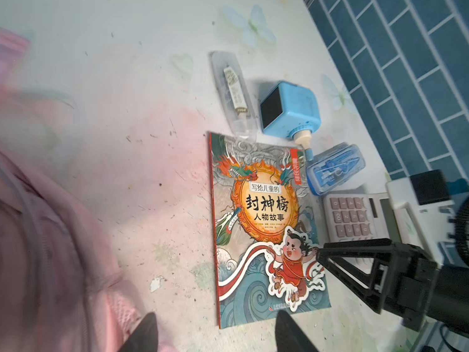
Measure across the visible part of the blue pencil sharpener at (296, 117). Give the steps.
Physical span ≈ 9.6 cm
Opposite edges: (265, 98), (316, 129)
Span in the image = √((316 − 265)² + (129 − 98)²) = 60 px
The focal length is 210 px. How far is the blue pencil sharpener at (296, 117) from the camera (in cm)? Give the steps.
Distance from the camera = focal length × physical span / span in the image = 210 × 9.6 / 60 = 33.6 cm
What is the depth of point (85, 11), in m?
0.270
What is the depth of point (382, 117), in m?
0.509
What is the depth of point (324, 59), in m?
0.485
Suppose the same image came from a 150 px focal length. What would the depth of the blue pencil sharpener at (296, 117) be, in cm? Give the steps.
Distance from the camera = focal length × physical span / span in the image = 150 × 9.6 / 60 = 24.0 cm
